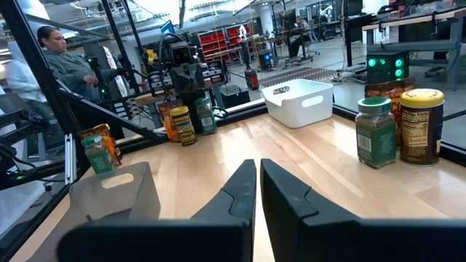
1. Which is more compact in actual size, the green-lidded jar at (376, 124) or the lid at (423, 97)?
lid
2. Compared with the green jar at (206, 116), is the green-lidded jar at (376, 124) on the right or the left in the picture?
right
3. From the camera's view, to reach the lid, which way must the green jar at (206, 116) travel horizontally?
right
